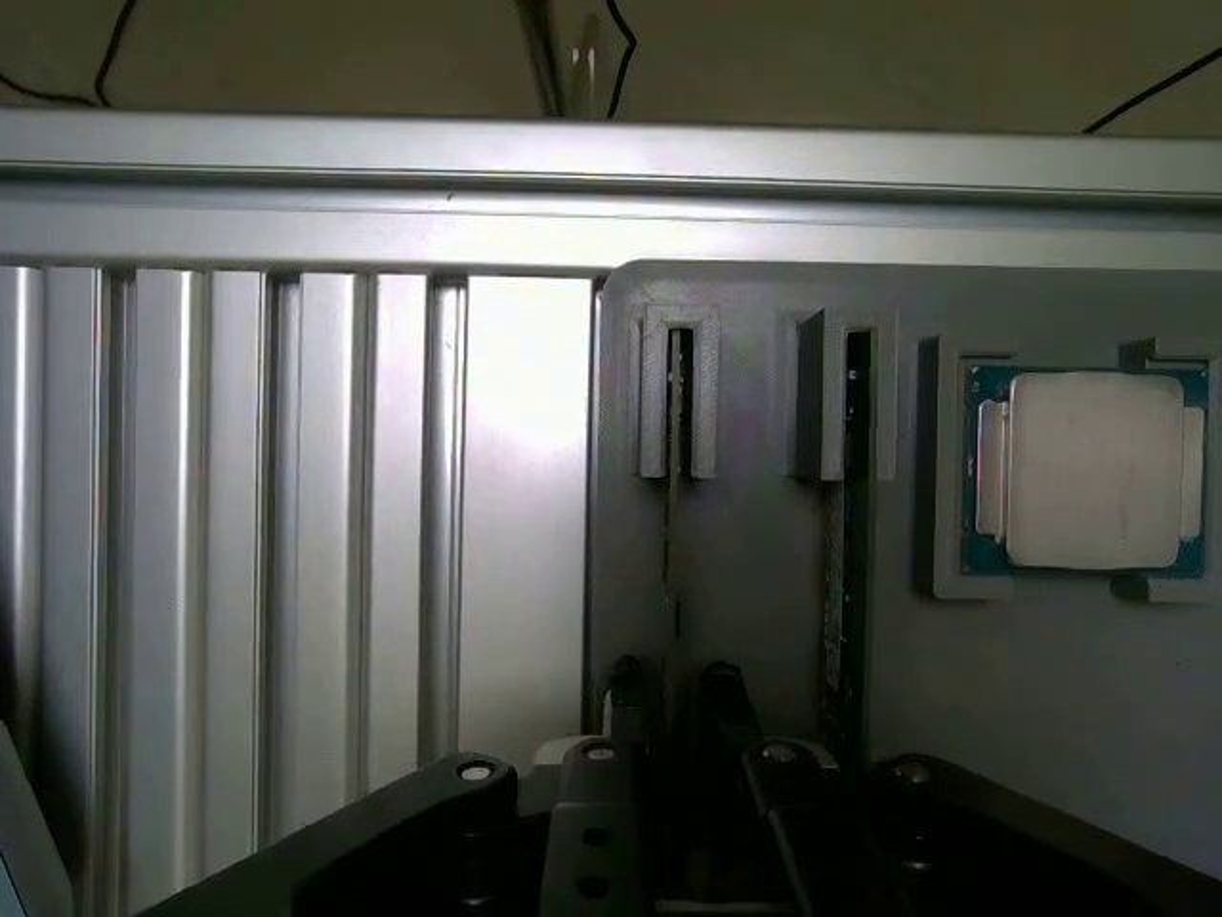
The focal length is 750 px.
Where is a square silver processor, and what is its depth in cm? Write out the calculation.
Location: (1093, 457)
Opposite edges: (977, 467), (1201, 474)
Size in the image = √((1201 − 977)² + (474 − 467)²) = 224 px
Physical size ≈ 4.8 cm
Distance = focal length × physical size ÷ size in the image = 750 × 4.8 ÷ 224 = 16.1 cm
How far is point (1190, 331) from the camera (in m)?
0.169
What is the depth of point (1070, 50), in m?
1.037
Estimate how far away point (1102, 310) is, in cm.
16.9
